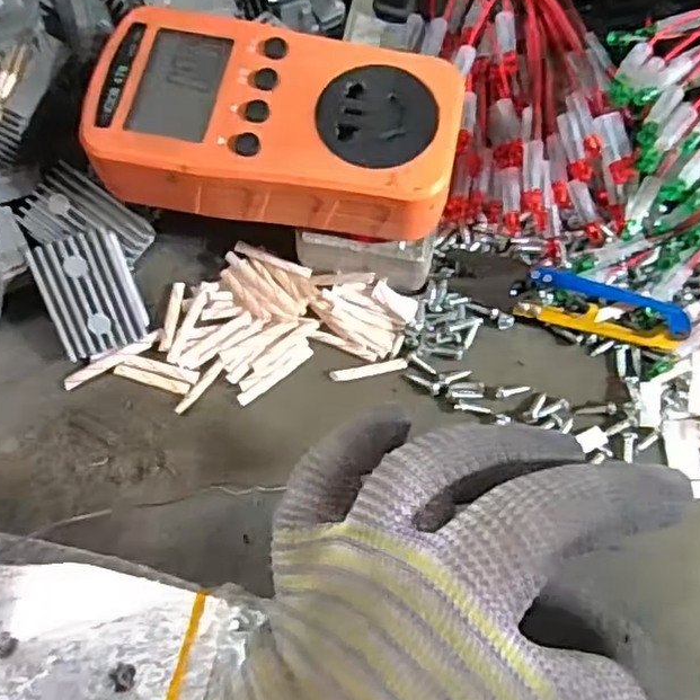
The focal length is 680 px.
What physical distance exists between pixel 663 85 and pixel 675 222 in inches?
2.13

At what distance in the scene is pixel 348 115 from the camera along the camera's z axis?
0.770 ft

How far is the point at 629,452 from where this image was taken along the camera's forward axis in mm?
265

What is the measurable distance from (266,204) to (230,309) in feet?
0.18

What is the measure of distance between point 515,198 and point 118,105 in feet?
0.49

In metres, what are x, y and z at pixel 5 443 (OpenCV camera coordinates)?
(-0.132, 0.036, 0.256)

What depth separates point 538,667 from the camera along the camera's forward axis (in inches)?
5.61

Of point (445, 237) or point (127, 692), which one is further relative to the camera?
point (445, 237)

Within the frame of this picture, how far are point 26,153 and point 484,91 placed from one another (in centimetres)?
18.5

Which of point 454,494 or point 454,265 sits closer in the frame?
point 454,494

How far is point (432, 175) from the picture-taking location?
22.6 centimetres

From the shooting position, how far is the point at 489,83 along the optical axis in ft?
0.90

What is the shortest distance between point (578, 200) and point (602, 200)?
0.01m

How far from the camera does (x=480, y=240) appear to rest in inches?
11.02

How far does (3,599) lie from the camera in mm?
221

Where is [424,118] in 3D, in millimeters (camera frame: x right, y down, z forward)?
(25, -79, 233)

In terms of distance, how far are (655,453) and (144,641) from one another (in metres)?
0.20

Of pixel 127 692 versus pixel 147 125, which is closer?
pixel 127 692

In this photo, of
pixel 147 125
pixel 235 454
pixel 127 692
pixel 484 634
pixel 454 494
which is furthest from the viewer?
pixel 235 454

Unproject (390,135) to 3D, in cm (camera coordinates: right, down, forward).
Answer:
(1.4, -7.2, 23.1)

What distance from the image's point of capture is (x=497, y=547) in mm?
147

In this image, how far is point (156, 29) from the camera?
246 millimetres

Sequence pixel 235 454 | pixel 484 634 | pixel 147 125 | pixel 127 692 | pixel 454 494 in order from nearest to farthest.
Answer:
pixel 484 634, pixel 454 494, pixel 127 692, pixel 147 125, pixel 235 454
